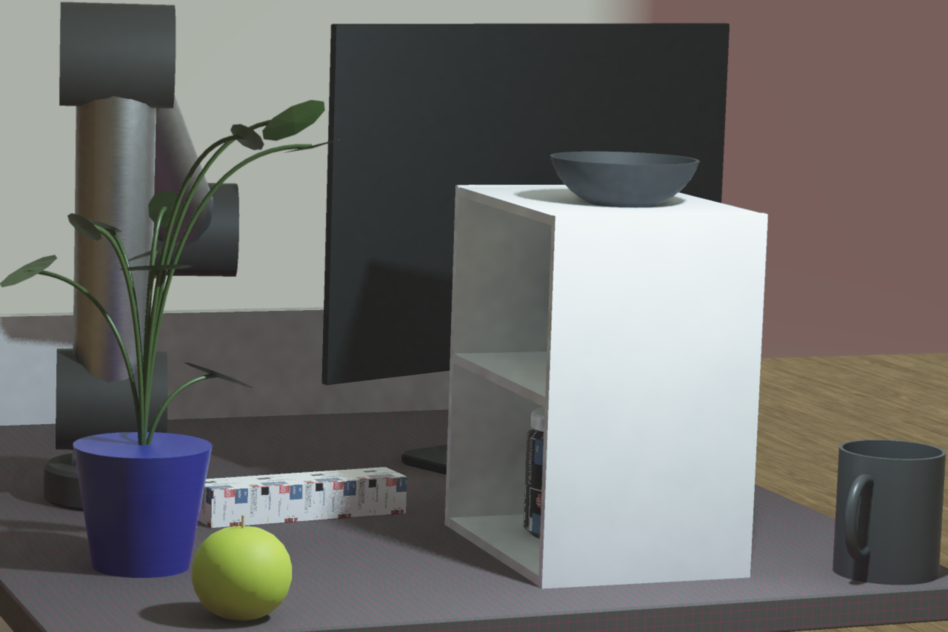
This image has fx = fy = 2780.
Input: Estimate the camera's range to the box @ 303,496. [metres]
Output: 2.5 meters
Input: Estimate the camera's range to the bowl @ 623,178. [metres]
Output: 2.3 meters
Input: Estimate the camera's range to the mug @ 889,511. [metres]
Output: 2.3 meters
